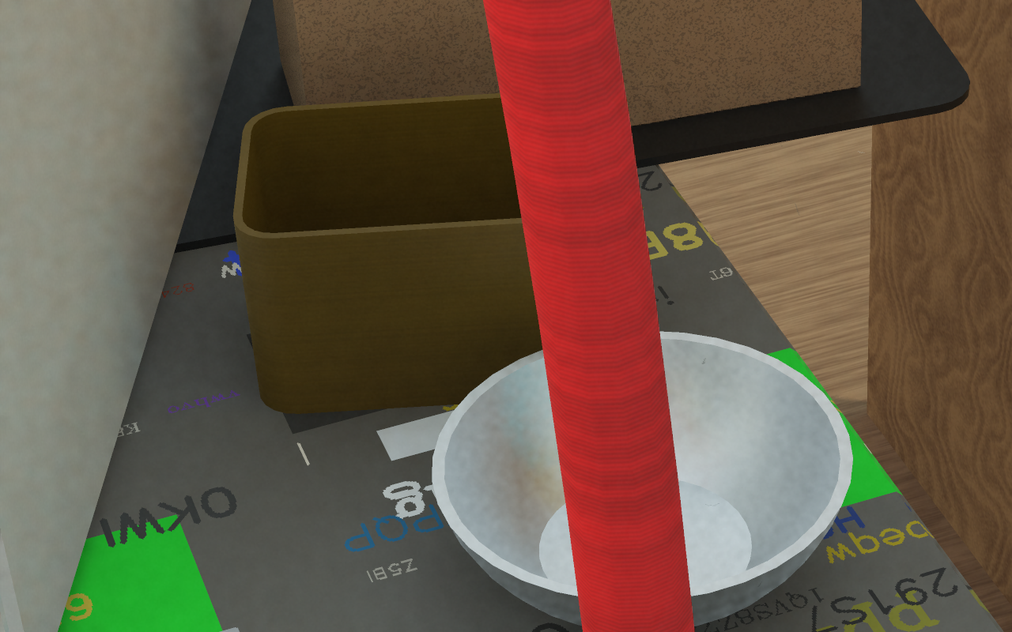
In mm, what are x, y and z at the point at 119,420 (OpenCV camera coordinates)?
(-102, 28, 725)

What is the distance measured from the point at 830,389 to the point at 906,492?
0.345 ft

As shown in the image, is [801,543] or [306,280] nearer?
[801,543]

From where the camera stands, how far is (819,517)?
2.084 feet

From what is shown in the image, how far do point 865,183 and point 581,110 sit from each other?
156.9cm

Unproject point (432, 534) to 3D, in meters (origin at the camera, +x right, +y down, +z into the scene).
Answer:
(-0.019, 0.055, 0.688)

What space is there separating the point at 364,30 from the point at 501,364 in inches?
4.78

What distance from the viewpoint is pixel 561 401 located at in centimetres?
32.2

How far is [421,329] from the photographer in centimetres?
71.4

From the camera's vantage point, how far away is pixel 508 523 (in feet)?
2.215

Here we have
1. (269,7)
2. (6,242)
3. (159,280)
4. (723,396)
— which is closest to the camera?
(6,242)

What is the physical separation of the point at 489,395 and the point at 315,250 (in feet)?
0.196

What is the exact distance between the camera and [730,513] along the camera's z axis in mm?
681

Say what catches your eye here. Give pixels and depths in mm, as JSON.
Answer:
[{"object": "bin", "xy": [385, 281], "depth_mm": 705}]

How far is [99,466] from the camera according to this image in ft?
2.309

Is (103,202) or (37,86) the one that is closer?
(37,86)

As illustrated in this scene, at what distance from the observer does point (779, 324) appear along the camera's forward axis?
68.28 inches

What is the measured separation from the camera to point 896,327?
5.172 ft
